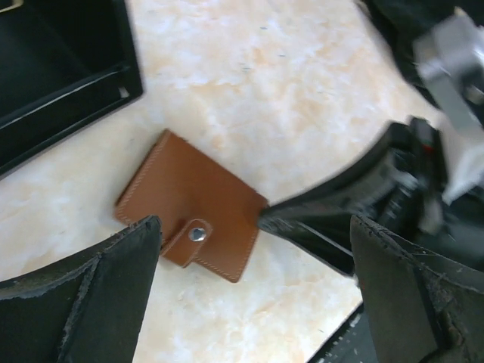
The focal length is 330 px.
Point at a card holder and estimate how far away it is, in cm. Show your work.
Location: (184, 189)
Edges: (136, 173), (251, 250)
Apparent size = √((251 - 136)² + (250 - 173)²) = 138 px
Real size ≈ 10.5 cm
Distance from the camera = focal length · real size / apparent size = 330 · 10.5 / 138 = 25.1 cm
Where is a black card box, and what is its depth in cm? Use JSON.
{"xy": [34, 71], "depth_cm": 21.0}
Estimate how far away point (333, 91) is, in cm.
39.1
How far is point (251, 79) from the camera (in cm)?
32.0
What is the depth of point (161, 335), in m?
0.222
